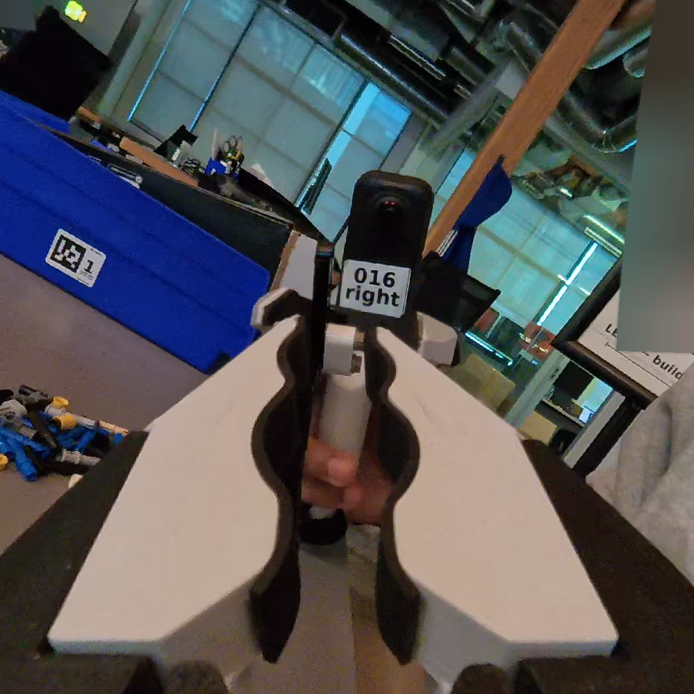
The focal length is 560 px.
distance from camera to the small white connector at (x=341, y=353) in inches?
~6.0 inches

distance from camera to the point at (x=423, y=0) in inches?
~196.6 inches

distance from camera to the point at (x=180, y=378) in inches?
~16.9 inches

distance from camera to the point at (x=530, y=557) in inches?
~2.8 inches

